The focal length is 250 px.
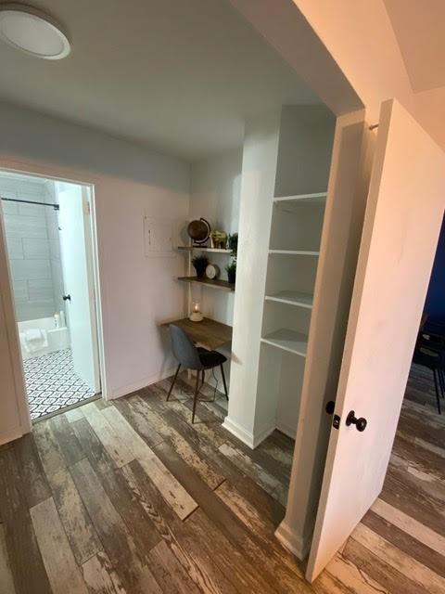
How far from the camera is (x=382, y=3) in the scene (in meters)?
0.85

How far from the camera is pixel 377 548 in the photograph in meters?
1.35

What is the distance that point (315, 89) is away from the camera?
80 centimetres

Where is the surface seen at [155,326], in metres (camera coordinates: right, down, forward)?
(-0.72, 0.31, 2.69)

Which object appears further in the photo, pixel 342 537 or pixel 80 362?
pixel 80 362

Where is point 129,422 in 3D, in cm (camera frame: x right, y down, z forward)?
(-81, 109, 218)

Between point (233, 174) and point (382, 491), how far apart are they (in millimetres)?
2687

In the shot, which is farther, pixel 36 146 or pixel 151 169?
pixel 151 169

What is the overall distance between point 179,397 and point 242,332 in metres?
1.12

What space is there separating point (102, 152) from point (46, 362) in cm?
260

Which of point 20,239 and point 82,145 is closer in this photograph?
point 82,145

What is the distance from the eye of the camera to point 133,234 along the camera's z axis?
235 centimetres

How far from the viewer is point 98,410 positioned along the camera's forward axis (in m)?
2.31

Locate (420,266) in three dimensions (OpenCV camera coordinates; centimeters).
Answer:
(91, -14, 116)

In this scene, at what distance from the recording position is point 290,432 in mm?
2133

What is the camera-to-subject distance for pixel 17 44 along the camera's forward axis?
1.03 meters

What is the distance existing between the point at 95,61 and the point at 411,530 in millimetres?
2978

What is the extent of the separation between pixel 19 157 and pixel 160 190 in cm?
109

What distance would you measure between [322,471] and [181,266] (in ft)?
7.22

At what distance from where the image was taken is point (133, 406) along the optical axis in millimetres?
2398

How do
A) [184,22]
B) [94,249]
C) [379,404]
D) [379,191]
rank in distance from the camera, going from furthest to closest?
[94,249], [379,404], [184,22], [379,191]

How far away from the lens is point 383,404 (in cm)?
123

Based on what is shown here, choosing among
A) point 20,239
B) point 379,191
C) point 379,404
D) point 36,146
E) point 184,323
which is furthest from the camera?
point 20,239
